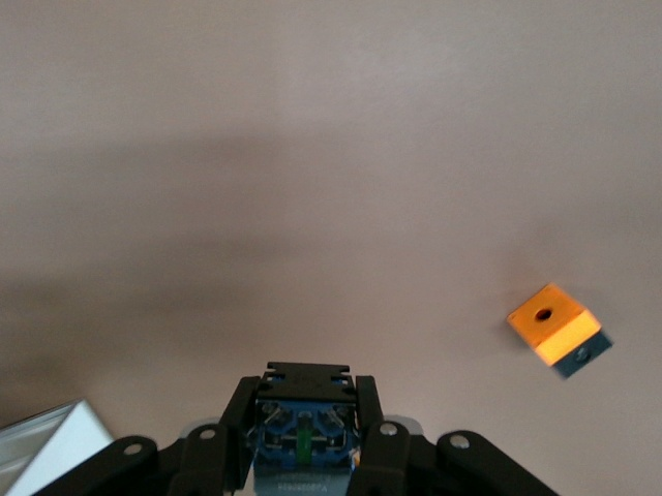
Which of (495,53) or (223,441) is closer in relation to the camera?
(223,441)

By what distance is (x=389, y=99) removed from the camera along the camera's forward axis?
43.0cm

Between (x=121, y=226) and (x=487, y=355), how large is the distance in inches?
19.72

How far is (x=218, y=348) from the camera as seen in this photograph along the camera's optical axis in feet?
1.74

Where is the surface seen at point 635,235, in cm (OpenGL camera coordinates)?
(37.7, 1.8, -49.5)

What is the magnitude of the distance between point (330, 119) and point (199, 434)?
0.38m

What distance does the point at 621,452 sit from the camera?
62.4cm

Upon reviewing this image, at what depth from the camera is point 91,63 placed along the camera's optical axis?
407mm

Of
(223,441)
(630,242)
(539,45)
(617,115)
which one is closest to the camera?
(223,441)

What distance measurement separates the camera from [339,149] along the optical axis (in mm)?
447

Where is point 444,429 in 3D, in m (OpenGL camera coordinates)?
(0.165, -0.269, -0.595)

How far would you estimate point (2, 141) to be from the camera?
1.409 feet

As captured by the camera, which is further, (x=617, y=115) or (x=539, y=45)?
(x=617, y=115)

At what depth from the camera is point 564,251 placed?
500 mm

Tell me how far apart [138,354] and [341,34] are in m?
0.47

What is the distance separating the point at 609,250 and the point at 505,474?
1.685 ft

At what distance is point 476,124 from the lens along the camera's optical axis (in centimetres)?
44.3

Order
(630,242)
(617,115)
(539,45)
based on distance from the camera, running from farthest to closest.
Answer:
(630,242)
(617,115)
(539,45)

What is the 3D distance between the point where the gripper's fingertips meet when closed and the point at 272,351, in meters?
0.39

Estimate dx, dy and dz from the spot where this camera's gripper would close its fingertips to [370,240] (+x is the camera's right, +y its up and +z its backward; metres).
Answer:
(0.056, 0.071, -0.322)

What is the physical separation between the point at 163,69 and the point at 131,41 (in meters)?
0.04

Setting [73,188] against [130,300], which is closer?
[73,188]

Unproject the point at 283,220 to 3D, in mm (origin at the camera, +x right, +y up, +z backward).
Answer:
(-58, 34, -473)

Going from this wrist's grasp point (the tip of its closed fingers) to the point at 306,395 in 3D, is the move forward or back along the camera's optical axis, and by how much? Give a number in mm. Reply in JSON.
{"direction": "back", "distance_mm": 28}

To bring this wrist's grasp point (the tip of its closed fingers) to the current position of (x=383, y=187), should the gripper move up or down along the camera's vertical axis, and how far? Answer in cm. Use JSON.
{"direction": "up", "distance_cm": 13.2}

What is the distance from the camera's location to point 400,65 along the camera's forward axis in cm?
41.8

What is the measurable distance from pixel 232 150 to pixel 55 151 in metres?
0.19
